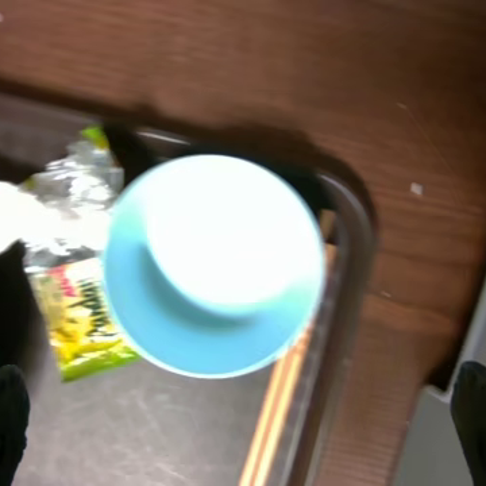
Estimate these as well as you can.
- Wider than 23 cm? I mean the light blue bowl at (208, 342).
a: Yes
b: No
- b: No
